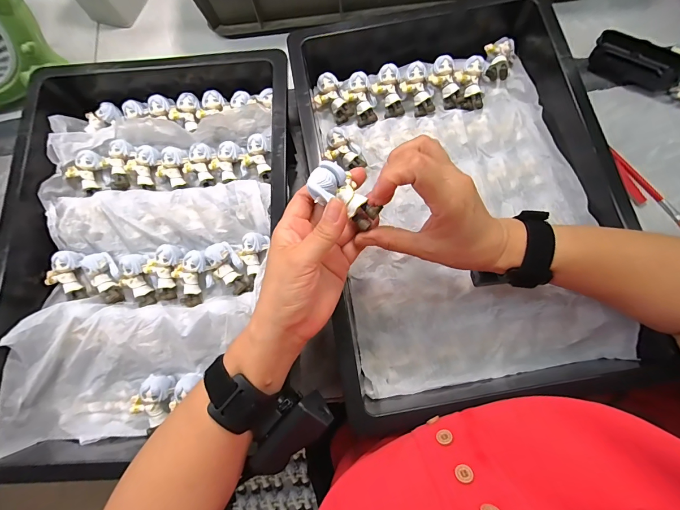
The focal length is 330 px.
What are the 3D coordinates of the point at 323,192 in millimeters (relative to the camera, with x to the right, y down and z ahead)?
(-12, -47, 251)

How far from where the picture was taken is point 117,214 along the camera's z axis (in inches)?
15.04

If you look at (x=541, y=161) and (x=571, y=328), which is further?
(x=541, y=161)

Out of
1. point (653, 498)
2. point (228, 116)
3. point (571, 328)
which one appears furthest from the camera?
point (228, 116)

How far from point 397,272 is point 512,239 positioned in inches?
5.53

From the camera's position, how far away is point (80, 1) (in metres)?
0.504

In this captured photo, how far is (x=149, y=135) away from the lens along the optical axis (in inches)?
16.25

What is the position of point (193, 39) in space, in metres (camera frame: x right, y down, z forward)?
(-0.224, -0.331, 0.518)

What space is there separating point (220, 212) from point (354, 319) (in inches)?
7.67

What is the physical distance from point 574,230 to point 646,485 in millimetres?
177

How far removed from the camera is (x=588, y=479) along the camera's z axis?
185 mm

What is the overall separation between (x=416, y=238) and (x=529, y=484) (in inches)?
6.88

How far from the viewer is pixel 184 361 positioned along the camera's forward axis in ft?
1.178

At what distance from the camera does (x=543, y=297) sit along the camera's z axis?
354 millimetres

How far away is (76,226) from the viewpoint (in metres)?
0.388

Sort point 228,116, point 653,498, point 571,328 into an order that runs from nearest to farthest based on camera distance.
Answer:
point 653,498, point 571,328, point 228,116

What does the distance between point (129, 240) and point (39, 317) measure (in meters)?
0.112

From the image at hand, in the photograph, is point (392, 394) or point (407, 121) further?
point (407, 121)

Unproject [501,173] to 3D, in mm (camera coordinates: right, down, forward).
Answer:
(203, -101, 405)

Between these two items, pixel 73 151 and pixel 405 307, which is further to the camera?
pixel 73 151

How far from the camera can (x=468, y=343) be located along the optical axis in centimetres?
35.3

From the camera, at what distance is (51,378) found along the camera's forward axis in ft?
1.199

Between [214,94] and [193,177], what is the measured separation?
0.347 ft
